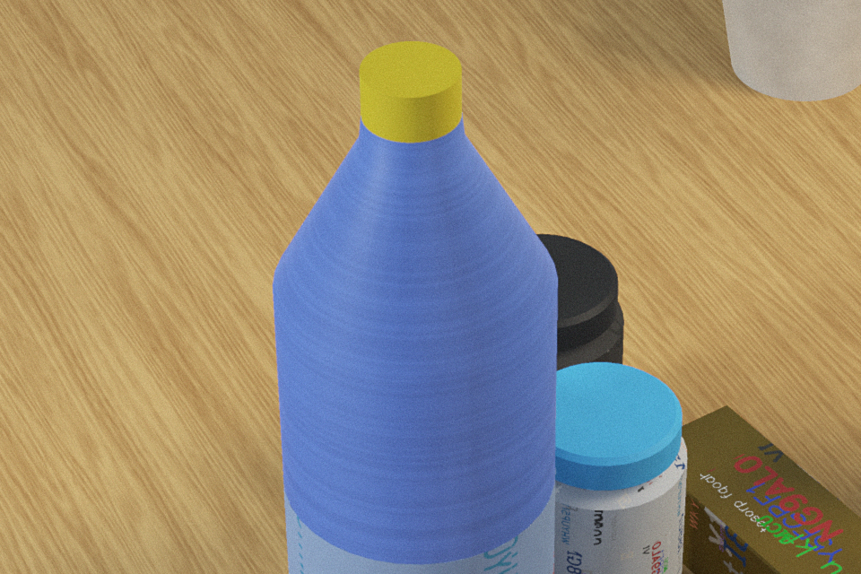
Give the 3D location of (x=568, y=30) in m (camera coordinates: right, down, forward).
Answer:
(0.067, -0.125, 1.483)

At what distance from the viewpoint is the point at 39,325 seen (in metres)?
1.30

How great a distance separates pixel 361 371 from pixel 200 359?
1.249ft

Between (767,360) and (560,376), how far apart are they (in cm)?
22.6

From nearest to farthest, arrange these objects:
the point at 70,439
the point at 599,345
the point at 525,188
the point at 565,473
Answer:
the point at 565,473 < the point at 599,345 < the point at 70,439 < the point at 525,188

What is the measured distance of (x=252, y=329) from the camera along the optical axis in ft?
4.27

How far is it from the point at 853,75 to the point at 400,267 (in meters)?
0.57

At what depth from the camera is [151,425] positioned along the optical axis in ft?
4.11

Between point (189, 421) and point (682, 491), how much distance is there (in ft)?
0.86

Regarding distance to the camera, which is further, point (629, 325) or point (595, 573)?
point (629, 325)

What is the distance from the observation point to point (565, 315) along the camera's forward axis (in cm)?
112.4

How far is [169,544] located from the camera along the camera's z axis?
3.917 feet

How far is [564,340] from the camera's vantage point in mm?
1126

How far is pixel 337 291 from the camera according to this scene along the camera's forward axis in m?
0.91

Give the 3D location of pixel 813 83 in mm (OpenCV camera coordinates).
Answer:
(178, -94, 1423)

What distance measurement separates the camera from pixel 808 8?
1.39 m
